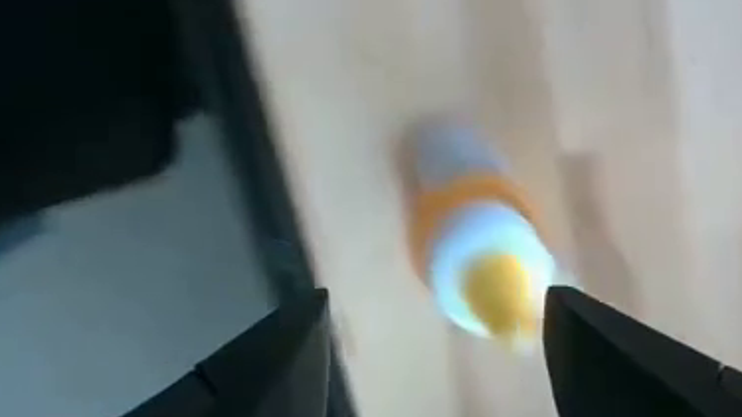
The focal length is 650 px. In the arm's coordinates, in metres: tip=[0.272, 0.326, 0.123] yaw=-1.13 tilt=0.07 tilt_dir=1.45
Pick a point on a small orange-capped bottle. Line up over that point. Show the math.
Small orange-capped bottle: at (469, 248)
Spot straight below the gripper: (448, 245)
Gap right in the image ≈ 0.005 m
Gap up in the image ≈ 0.000 m
Image right, in the arm's axes = (cos(yaw), sin(yaw)) = (cos(-1.13), sin(-1.13)) = (0.427, -0.904)
Image up, in the arm's axes = (-sin(yaw), cos(yaw)) = (0.904, 0.427)
Move = gap right * image right + gap up * image up = 0.005 * (0.427, -0.904) + 0.000 * (0.904, 0.427) = (0.002, -0.005) m
Goal = tip + move = (0.272, 0.326) + (0.002, -0.005) = (0.274, 0.321) m
Length of the move = sqrt(0.002^2 + (-0.005)^2) = 0.005 m
Already lined up (within 0.02 m)? 0.005 < 0.02, so yes
